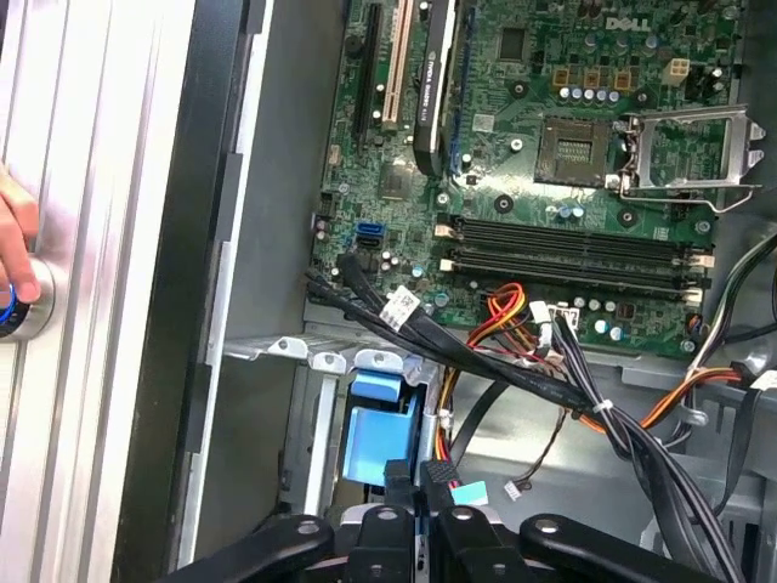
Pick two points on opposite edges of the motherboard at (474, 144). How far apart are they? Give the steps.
Actual size ≈ 24.4 cm
Endpoints: (333, 123), (737, 185)
Size in pixels = √((737 - 333)² + (185 - 123)²) = 409 px
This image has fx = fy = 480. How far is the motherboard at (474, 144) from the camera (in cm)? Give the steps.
Depth = focal length × actual size / size in pixels = 480 × 24.4 / 409 = 28.6 cm
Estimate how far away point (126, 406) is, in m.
0.36
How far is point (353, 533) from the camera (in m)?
0.11
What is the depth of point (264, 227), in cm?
23.5
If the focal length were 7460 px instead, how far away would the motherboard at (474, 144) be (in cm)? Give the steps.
Depth = focal length × actual size / size in pixels = 7460 × 24.4 / 409 = 445.0 cm
